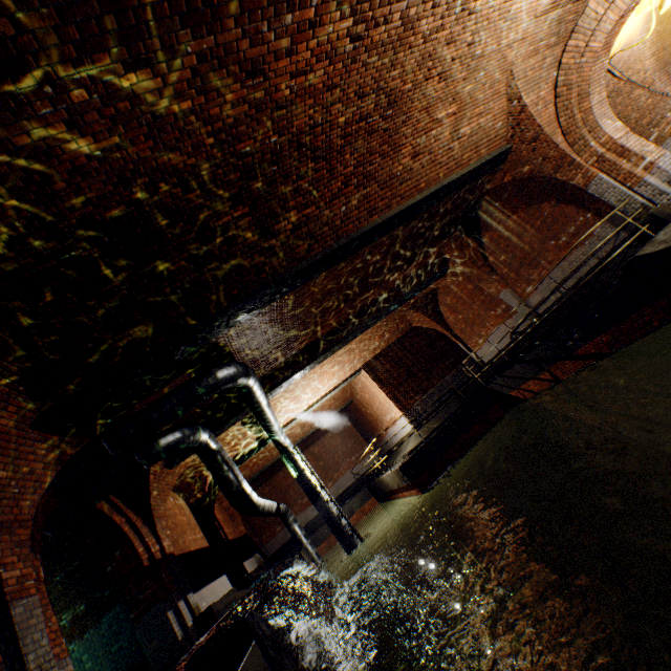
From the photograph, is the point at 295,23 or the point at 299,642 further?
the point at 299,642

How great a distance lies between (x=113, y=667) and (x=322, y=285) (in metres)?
10.0

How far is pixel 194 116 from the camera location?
3.87 meters

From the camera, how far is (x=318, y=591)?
11258mm

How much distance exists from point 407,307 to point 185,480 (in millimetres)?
11640

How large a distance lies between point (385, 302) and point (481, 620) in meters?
10.5

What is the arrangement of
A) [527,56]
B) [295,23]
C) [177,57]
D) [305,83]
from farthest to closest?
[527,56]
[305,83]
[295,23]
[177,57]

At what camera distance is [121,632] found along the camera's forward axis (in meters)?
7.89

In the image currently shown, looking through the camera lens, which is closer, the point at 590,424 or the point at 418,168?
the point at 418,168

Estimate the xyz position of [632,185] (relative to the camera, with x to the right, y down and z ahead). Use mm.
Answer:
(7309, -3700, 8250)

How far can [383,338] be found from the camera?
16297 mm

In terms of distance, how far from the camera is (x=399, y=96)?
18.9ft

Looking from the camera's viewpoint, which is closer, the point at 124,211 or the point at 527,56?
the point at 124,211

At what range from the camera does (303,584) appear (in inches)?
390

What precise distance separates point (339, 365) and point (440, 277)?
18.8 feet

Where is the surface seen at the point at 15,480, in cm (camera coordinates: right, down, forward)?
(-472, 214, 494)

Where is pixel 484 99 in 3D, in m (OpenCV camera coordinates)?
(3.28, -5.19, 7.37)

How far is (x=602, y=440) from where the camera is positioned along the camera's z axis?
10609 millimetres

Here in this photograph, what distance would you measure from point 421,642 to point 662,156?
16.7m

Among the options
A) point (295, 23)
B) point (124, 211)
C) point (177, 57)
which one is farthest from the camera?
point (124, 211)

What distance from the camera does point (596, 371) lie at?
9.43 metres

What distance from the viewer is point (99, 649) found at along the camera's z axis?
774cm

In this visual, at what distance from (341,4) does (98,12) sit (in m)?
2.64
